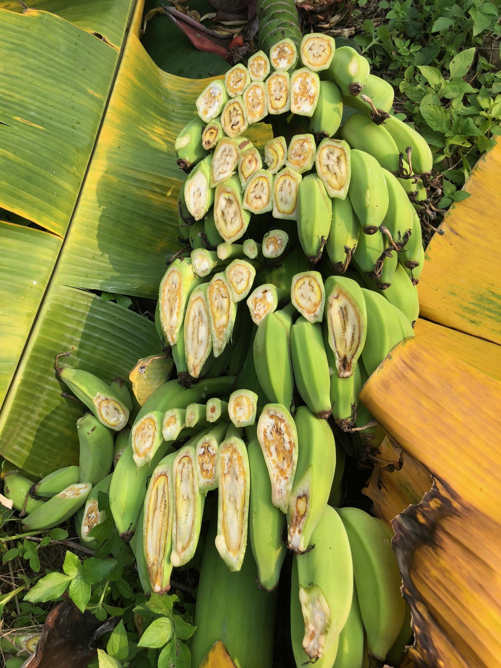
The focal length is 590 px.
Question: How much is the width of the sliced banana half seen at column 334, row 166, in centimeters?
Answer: About 3.3cm.

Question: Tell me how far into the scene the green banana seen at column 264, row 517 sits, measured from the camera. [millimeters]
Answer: About 484mm.

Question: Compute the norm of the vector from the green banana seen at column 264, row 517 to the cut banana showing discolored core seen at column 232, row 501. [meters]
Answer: About 0.030m.

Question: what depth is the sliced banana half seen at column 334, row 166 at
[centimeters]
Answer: About 55.7cm.

